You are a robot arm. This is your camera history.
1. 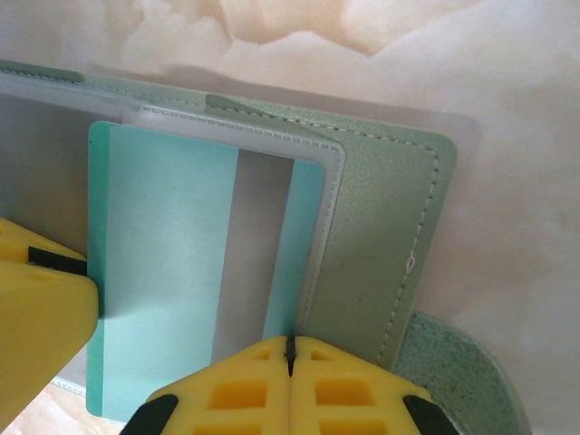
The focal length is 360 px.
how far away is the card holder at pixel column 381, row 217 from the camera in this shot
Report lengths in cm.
approx. 7.9 cm

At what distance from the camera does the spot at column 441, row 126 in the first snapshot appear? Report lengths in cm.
approx. 7.7 cm

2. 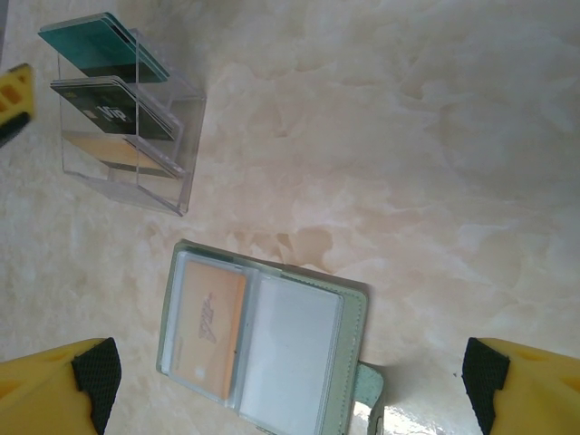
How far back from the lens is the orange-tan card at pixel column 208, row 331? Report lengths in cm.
approx. 24.8 cm

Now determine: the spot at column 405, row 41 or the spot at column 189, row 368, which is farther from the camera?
the spot at column 189, row 368

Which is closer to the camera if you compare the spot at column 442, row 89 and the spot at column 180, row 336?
the spot at column 442, row 89

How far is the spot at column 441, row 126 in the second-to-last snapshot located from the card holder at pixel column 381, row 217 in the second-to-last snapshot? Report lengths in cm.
approx. 2.3 cm

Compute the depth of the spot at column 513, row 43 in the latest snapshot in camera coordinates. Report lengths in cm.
approx. 17.2 cm

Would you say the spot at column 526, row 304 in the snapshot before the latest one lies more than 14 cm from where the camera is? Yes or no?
no

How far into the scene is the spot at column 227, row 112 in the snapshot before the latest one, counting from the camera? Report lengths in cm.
approx. 8.4 cm

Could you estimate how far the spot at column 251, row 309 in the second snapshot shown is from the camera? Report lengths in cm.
approx. 23.4 cm

